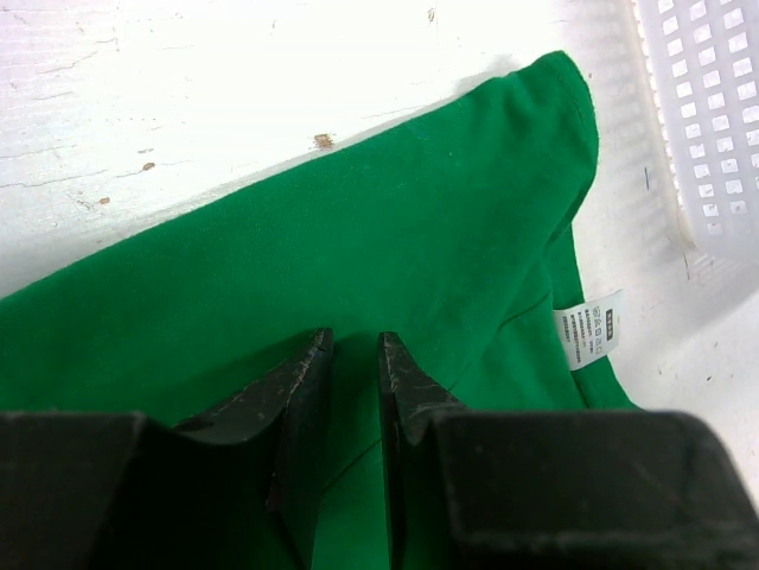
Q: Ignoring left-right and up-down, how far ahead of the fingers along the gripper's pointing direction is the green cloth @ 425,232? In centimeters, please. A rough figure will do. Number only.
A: 5
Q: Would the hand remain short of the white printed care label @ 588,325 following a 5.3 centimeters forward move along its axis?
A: no
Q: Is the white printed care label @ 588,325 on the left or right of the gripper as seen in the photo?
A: right
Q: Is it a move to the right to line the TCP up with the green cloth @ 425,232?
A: yes
